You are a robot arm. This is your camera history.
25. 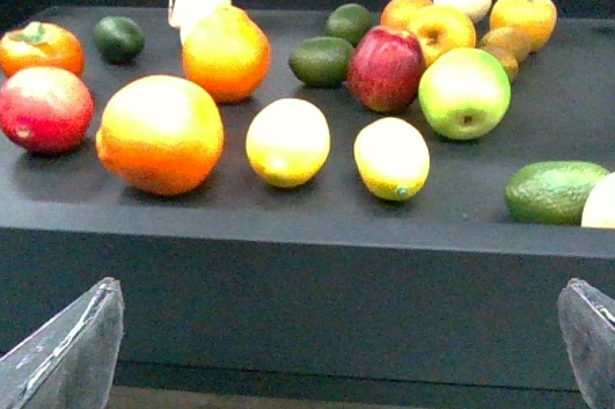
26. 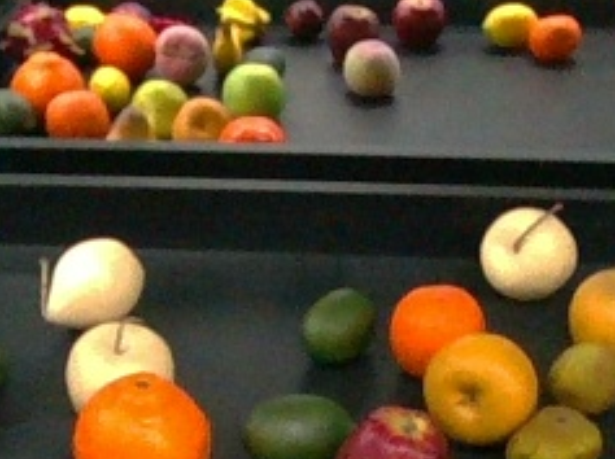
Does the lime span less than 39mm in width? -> no
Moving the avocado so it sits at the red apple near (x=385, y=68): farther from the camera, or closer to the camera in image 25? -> farther
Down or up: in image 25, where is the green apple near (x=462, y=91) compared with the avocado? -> up
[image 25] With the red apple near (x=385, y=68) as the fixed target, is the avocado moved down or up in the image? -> up
